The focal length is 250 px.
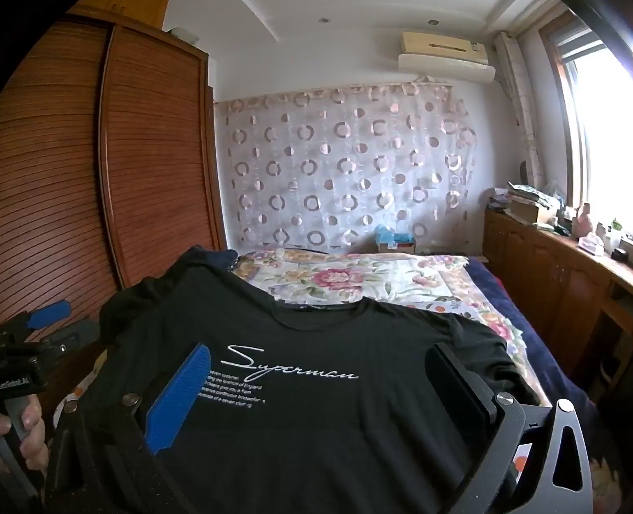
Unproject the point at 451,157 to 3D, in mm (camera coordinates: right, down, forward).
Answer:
(1014, -770, 1651)

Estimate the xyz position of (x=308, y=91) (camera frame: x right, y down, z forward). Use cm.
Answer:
(-6.6, -131.3, 172.8)

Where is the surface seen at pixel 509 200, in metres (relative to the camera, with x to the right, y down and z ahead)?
(1.295, -0.404, 1.349)

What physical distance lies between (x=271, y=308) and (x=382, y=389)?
26.0cm

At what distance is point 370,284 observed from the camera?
107.2cm

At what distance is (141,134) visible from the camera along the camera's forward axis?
2.528 feet

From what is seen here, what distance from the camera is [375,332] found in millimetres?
406

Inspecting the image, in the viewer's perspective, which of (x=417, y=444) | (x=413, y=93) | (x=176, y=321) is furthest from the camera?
(x=413, y=93)

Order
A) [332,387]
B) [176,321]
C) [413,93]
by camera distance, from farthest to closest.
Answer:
[413,93] > [176,321] > [332,387]

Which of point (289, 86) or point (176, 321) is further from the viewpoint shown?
point (289, 86)

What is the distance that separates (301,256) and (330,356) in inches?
44.27

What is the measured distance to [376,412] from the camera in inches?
9.78

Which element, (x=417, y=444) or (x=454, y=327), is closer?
(x=417, y=444)

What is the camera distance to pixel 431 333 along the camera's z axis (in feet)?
1.28

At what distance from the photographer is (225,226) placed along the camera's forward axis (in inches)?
89.08

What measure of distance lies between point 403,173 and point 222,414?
6.262ft

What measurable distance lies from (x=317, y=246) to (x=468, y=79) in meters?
1.92

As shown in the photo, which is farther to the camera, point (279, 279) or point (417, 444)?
point (279, 279)

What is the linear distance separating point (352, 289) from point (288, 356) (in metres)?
0.72

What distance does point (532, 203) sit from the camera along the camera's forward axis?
3.511ft

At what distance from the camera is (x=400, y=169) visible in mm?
1792

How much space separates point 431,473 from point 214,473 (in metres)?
0.21

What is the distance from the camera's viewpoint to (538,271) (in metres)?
1.03
